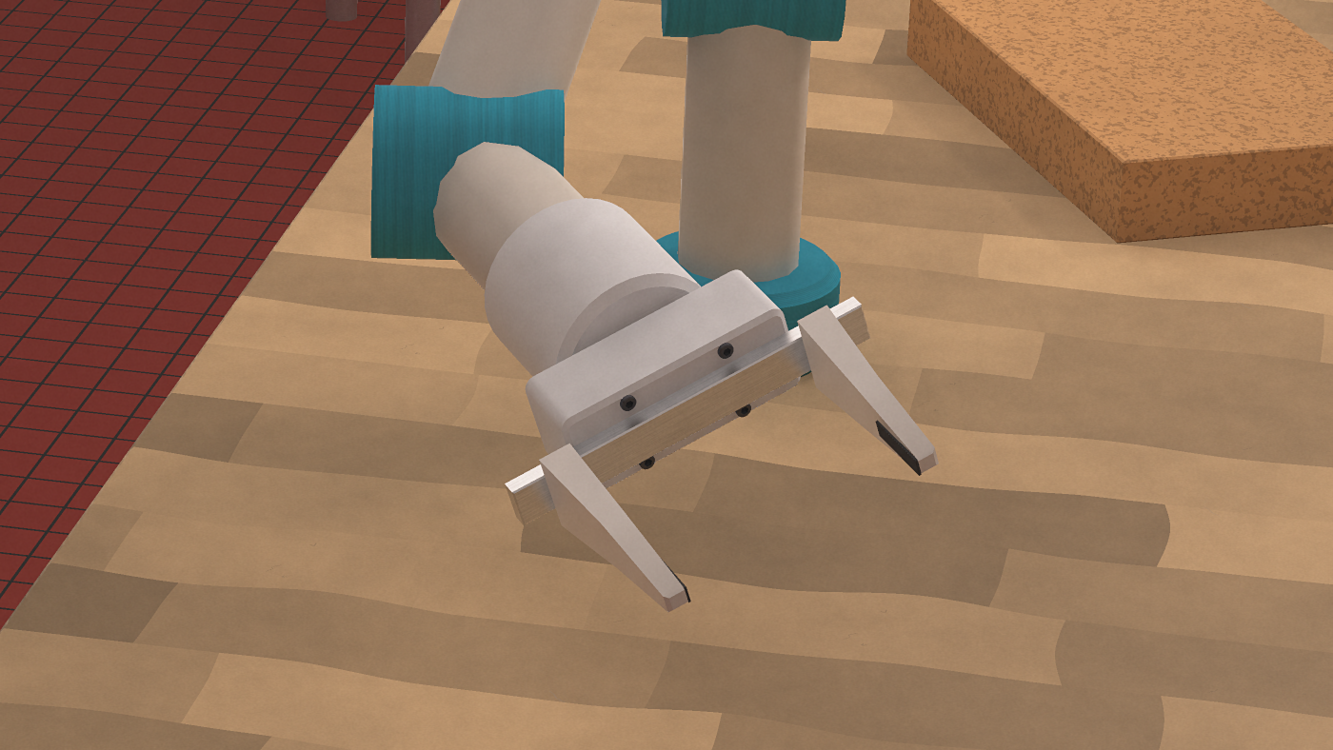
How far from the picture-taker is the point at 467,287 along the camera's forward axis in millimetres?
1641

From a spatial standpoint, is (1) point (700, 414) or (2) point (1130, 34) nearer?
(1) point (700, 414)

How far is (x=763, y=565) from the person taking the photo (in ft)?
4.709

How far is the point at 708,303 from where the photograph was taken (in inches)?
52.65

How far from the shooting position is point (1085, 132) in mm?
1727

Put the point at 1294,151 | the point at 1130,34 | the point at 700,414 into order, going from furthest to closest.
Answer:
the point at 1130,34
the point at 1294,151
the point at 700,414

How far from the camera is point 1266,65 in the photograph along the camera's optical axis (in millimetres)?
1806

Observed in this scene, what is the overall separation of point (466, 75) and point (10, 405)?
1.747m

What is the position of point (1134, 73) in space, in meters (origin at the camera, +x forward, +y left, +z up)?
(1.789, -0.189, 0.122)

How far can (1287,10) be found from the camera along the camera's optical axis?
197.9 centimetres

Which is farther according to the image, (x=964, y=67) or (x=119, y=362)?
(x=119, y=362)

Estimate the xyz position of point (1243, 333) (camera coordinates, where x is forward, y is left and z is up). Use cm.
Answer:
(163.2, -21.3, 1.5)

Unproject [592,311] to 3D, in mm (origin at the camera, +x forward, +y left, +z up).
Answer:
(1333, 22, 19)

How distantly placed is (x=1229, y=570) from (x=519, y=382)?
0.888 feet

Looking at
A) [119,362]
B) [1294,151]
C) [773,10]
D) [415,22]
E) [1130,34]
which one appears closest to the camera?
[773,10]

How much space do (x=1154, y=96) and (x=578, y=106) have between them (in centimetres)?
23.9

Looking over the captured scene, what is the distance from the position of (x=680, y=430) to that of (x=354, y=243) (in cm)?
37.9

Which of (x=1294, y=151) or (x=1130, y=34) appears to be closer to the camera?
(x=1294, y=151)

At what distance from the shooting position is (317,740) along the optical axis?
131.4 cm

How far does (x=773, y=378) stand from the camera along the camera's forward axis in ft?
4.369

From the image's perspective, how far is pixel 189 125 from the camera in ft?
12.025

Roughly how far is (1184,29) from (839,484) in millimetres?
422

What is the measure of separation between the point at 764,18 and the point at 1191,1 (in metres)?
0.404
